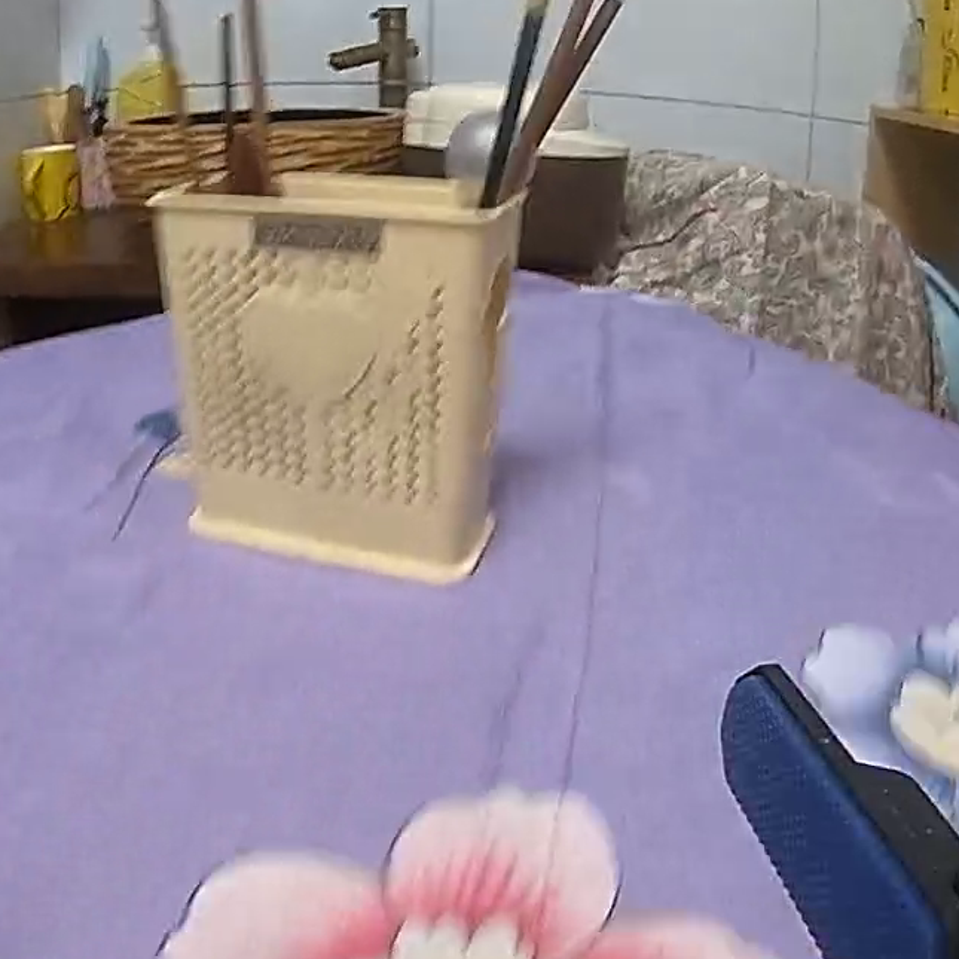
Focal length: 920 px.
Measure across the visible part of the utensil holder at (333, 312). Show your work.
Actual size ≈ 13.4 cm
Opposite edges: (178, 356), (497, 387)
Apparent size = √((497 − 178)² + (387 − 356)²) = 321 px
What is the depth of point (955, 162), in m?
1.182
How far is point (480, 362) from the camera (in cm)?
34.6
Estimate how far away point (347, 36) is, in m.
1.283
